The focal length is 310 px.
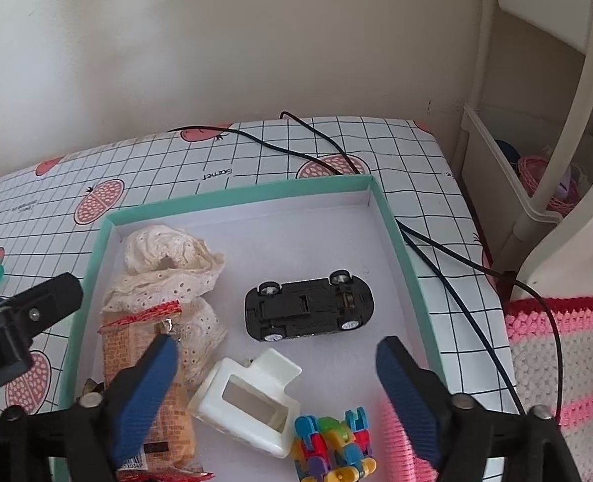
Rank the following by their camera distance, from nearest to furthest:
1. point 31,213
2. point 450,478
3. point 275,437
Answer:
point 450,478, point 275,437, point 31,213

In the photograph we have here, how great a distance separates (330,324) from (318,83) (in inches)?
13.32

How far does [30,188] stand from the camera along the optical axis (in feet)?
1.120

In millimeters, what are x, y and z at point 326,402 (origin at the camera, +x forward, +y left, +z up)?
(160, -19, -93)

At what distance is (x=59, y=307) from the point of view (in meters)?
0.099

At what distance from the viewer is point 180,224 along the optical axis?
0.809ft

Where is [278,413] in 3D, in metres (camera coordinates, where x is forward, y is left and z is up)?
(0.137, 0.008, -0.086)

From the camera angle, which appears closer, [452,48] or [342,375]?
[342,375]

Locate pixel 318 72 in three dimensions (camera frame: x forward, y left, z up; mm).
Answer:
(367, -33, 226)

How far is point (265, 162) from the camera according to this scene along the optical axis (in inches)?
11.99

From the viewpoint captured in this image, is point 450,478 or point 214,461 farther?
point 214,461

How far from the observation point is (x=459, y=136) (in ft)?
1.295

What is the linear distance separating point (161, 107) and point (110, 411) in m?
0.455

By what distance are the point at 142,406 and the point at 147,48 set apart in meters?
0.440

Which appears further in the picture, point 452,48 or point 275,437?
point 452,48

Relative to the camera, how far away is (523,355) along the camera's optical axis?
166mm

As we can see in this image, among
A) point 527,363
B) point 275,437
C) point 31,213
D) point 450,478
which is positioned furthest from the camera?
point 31,213

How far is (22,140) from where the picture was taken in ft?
1.337

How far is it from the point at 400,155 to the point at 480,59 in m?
0.199

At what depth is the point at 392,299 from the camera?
198mm

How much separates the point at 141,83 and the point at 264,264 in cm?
35.9

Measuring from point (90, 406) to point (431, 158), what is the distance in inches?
13.22

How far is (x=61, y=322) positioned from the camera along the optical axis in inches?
7.87
